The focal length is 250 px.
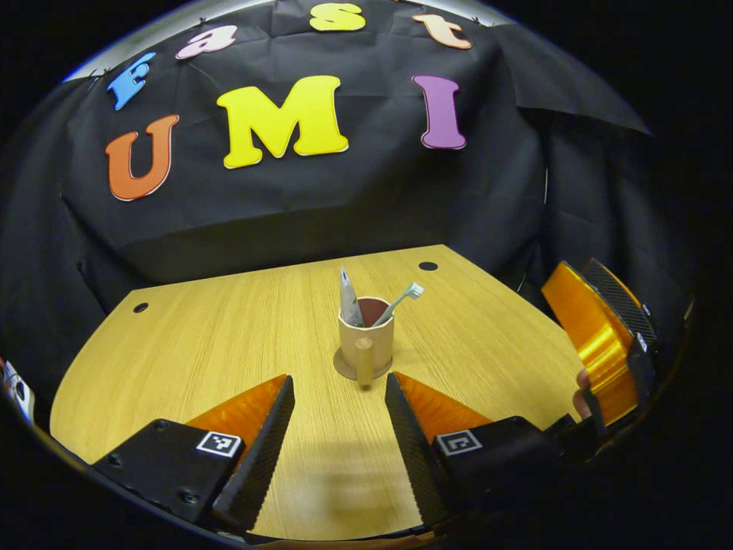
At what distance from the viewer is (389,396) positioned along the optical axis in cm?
12.6

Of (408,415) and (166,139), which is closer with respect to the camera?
(408,415)

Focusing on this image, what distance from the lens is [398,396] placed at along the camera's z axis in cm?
11.2

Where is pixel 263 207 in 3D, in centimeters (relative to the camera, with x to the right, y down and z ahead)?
(-21.0, -16.2, 45.8)

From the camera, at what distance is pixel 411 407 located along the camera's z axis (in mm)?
97

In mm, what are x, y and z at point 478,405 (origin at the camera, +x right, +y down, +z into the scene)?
(143, 178, 237)

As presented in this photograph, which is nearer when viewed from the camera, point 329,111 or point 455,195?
point 329,111

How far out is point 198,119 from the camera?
319 millimetres

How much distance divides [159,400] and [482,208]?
834 millimetres

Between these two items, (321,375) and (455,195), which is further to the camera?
(455,195)

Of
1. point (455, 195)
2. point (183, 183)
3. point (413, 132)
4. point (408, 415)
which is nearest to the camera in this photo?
point (408, 415)

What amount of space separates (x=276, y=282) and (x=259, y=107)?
0.451 m

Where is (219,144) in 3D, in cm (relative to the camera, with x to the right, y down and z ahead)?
(-28.7, -30.6, 36.2)

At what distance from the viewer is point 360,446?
0.655 feet

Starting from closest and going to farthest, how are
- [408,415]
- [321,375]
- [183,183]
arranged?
[408,415], [321,375], [183,183]

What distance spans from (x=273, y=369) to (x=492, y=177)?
0.704 metres

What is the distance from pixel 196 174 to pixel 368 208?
389mm

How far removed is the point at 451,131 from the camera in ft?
1.543

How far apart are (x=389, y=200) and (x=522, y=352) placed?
0.445m

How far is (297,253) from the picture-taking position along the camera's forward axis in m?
0.541

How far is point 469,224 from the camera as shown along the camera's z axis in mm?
617

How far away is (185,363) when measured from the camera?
0.290 metres

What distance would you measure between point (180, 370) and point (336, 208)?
18.51 inches
